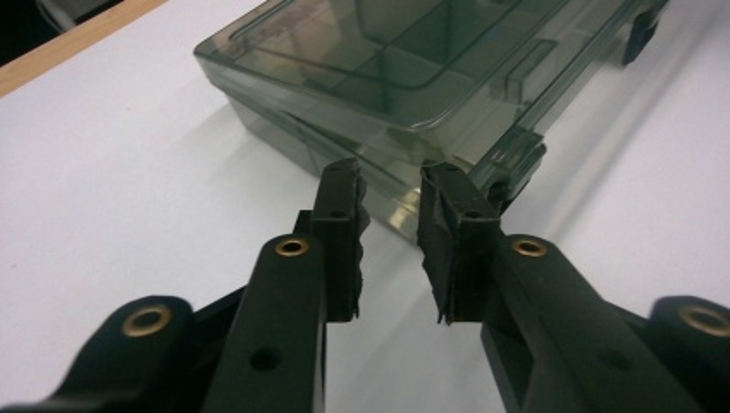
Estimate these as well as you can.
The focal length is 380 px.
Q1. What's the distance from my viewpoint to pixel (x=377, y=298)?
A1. Somewhere near 5.4 inches.

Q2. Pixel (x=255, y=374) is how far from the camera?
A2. Its depth is about 1.9 inches.

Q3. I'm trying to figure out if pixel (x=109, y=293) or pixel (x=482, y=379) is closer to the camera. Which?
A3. Pixel (x=482, y=379) is closer.

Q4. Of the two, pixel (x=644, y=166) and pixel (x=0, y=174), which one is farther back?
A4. The farther one is pixel (x=0, y=174).

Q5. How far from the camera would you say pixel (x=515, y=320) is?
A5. Looks like 2.6 inches.

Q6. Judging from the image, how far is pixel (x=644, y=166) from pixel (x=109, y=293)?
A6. 9.0 inches

